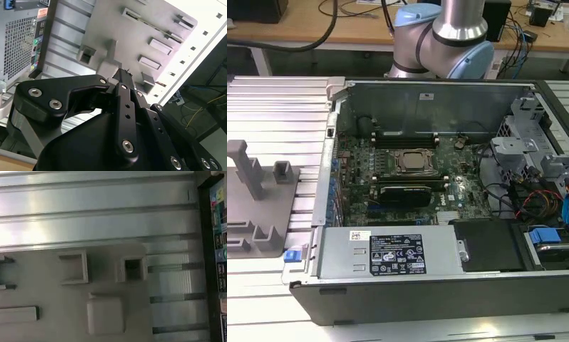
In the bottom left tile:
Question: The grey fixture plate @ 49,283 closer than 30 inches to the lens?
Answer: yes

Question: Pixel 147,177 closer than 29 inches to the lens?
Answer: yes

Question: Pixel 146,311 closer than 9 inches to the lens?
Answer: no

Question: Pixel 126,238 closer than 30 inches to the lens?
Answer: yes

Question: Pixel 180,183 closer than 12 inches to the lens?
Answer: no

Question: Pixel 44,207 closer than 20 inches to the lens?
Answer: yes

